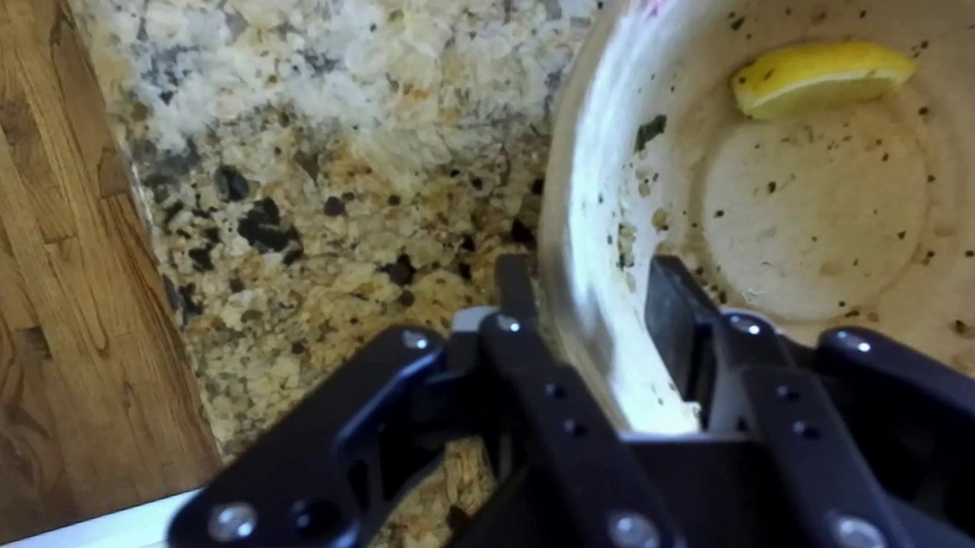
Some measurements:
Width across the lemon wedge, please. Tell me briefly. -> Roughly 22 mm.
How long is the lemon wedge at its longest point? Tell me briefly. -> Roughly 56 mm.
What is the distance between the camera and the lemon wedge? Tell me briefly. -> It's roughly 202 mm from the lens.
